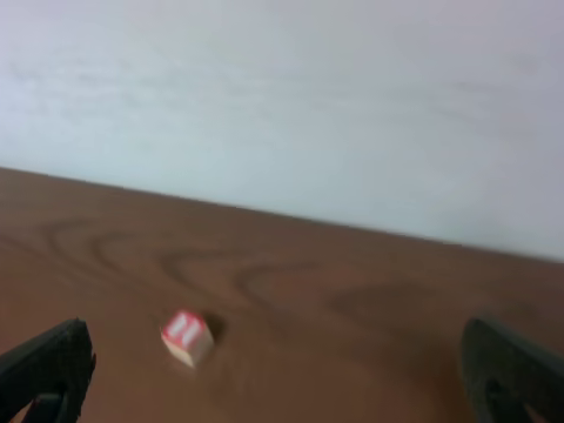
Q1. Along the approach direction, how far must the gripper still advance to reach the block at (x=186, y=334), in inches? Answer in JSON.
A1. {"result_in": 7.3}

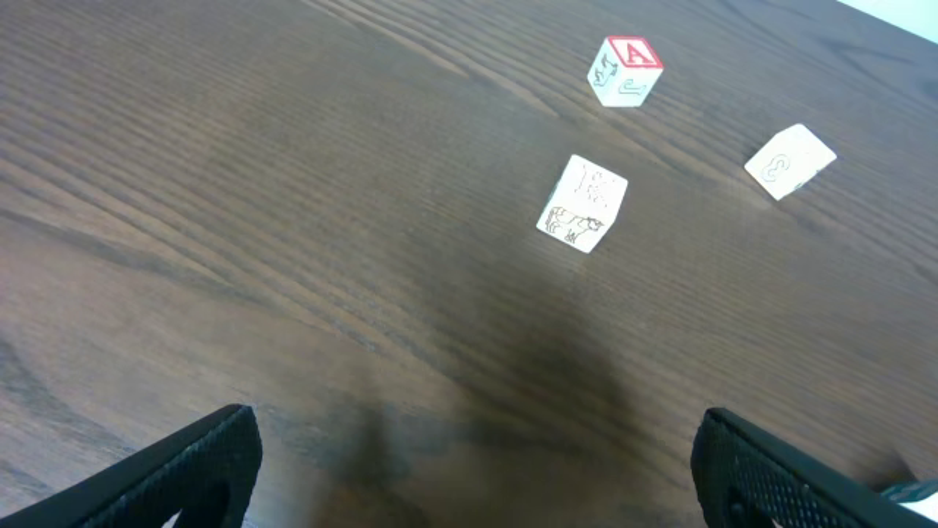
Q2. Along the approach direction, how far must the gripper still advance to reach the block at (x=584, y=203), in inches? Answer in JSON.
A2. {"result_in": 5.5}

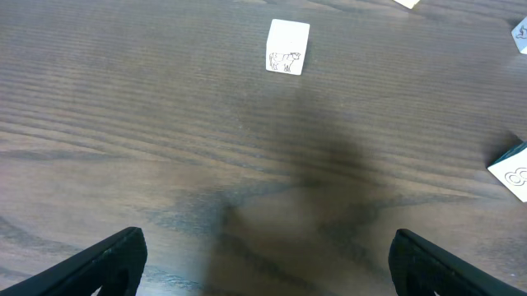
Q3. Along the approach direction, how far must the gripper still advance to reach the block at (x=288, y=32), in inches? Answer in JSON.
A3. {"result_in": 6.2}

